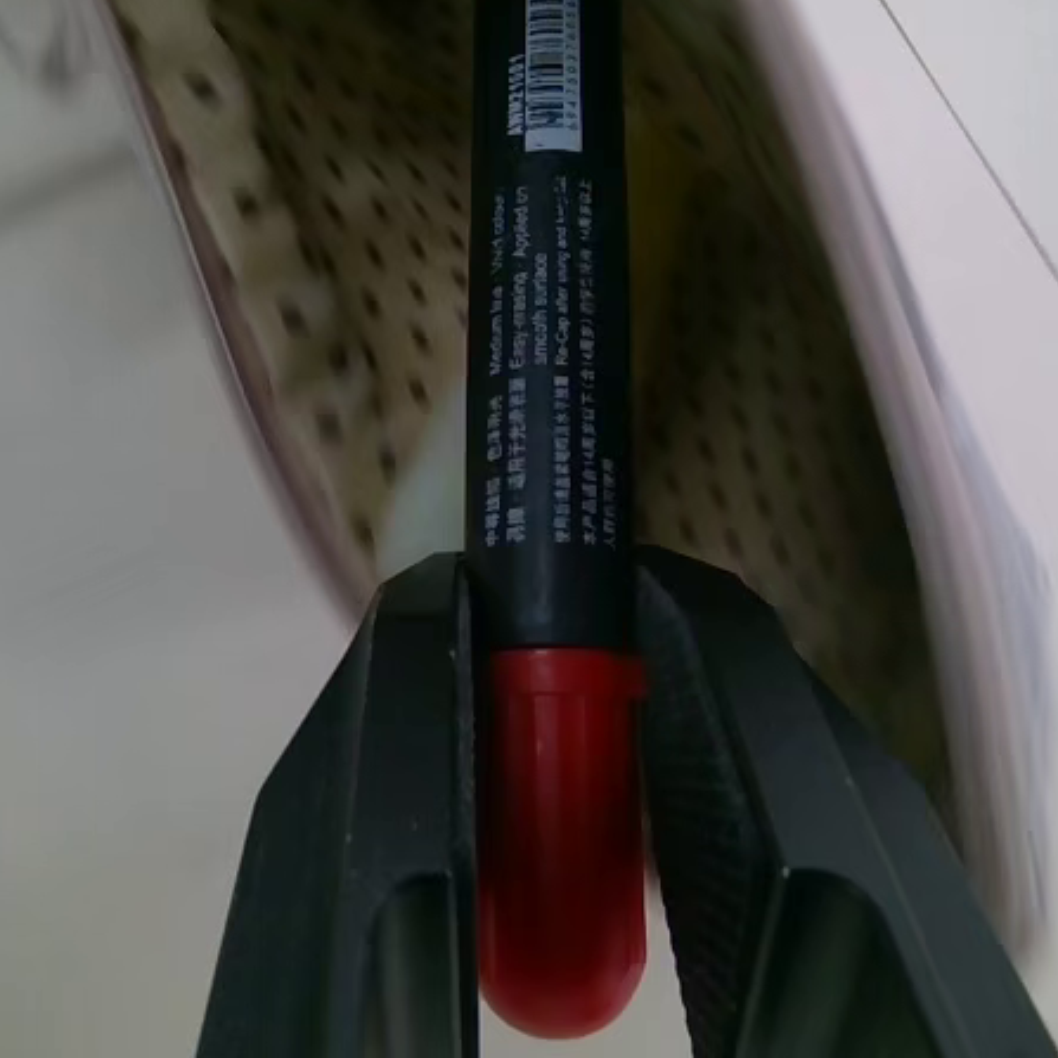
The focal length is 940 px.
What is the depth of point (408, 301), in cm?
12.4
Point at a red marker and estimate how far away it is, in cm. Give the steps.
Pixel: (547, 358)
Edge pixels: (469, 483), (628, 478)
Size in pixels = √((628 - 469)² + (483 - 478)²) = 159 px
True size ≈ 1.6 cm
Depth = focal length · true size / size in pixels = 940 · 1.6 / 159 = 9.5 cm
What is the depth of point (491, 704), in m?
0.09
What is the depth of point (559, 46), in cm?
10.3
